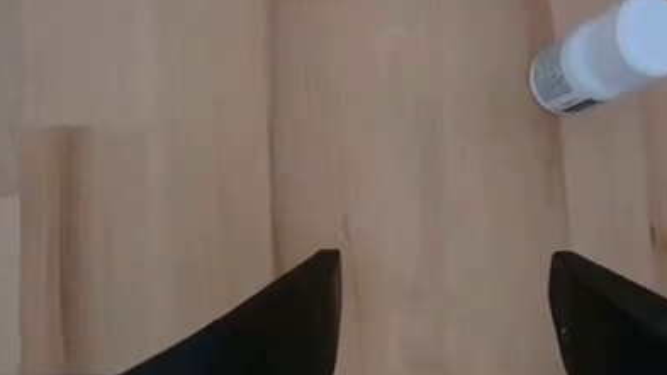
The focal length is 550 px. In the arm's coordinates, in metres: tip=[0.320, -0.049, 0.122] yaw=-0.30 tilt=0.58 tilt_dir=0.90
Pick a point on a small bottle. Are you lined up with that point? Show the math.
Small bottle: pixel (623, 51)
Where the gripper would land: (360, 284)
Error right in the picture ≈ 0.089 m
Error up in the picture ≈ 0.086 m
Picture right, in the arm's axes = (cos(yaw), sin(yaw)) = (cos(-0.30), sin(-0.30)) = (0.955, -0.296)
Picture up, in the arm's axes = (-sin(yaw), cos(yaw)) = (0.296, 0.955)
Move = error right × picture right + error up × picture up = 0.089 × (0.955, -0.296) + 0.086 × (0.296, 0.955) = (0.110, 0.056) m
New position = tip + move = (0.320, -0.049) + (0.110, 0.056) = (0.430, 0.007) m
Distance to move = √(0.110² + 0.056²) = 0.123 m
Lined up (within 0.02 m)? 0.123 ≥ 0.02, so no
